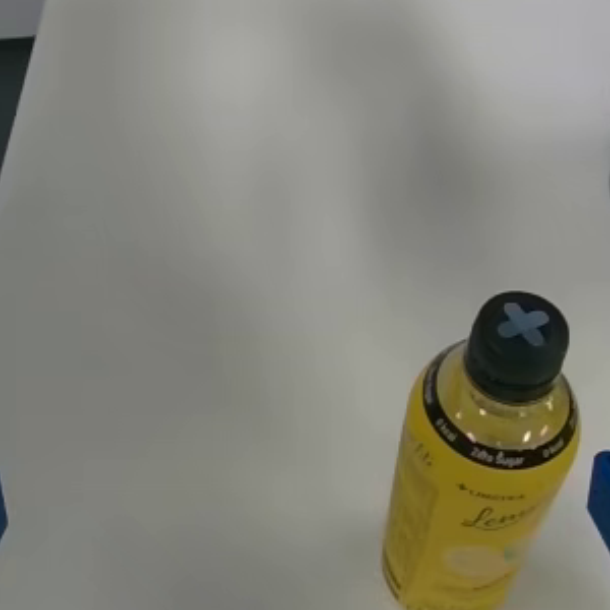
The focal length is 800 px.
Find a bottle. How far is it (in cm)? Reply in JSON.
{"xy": [486, 438], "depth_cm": 27.0}
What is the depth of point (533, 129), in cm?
64.4
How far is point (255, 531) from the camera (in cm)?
41.9
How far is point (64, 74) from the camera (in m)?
0.69
